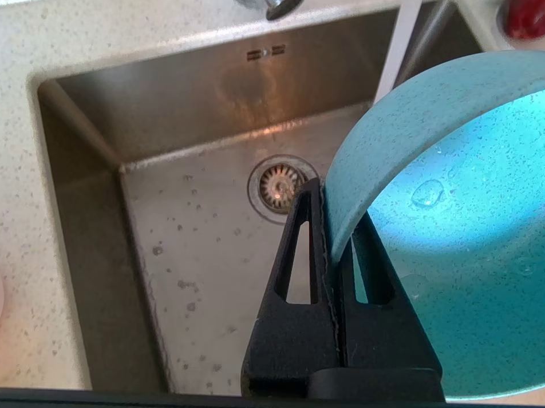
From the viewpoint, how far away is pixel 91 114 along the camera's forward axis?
0.448 m

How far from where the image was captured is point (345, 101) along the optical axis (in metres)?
0.601

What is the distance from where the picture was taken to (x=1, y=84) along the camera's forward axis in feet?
1.189

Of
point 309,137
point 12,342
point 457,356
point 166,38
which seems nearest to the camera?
point 457,356

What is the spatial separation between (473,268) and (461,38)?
0.408m

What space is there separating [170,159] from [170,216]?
3.58 inches

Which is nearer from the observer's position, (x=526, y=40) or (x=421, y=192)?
(x=421, y=192)

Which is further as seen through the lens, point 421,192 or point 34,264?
point 34,264

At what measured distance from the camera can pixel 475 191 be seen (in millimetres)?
144

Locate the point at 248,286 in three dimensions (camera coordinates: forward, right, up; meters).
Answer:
(0.535, -0.032, -0.119)

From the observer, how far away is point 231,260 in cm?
54.5

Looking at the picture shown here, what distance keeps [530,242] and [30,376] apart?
1.127 feet

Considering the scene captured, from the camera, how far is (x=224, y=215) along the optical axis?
563 mm

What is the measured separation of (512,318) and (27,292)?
0.336 meters

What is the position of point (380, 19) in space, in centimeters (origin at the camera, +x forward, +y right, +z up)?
(44.4, 13.3, 22.5)

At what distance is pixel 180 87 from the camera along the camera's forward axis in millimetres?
453

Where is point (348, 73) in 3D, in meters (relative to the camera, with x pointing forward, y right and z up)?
(0.532, 0.112, 0.189)

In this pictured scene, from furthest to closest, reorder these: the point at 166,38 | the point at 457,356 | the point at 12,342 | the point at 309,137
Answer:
the point at 309,137, the point at 166,38, the point at 12,342, the point at 457,356

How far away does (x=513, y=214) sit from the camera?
0.469ft

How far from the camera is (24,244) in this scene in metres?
0.317

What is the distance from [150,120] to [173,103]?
0.040 m

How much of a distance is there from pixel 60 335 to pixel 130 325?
130 mm

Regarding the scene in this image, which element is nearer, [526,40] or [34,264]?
[34,264]
